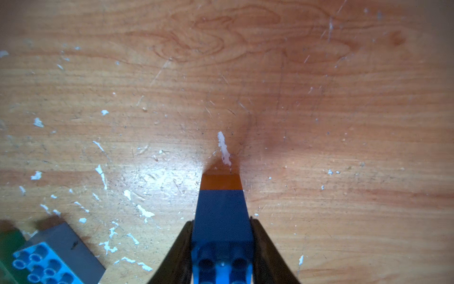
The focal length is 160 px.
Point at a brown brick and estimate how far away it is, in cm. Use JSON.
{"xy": [220, 182], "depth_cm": 12.3}
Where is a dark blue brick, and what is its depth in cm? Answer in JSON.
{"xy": [221, 211], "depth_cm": 9.6}
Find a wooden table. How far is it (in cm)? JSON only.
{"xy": [319, 98], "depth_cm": 11.4}
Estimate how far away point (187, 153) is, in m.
0.125
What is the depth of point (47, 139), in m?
0.120
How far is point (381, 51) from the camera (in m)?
0.106
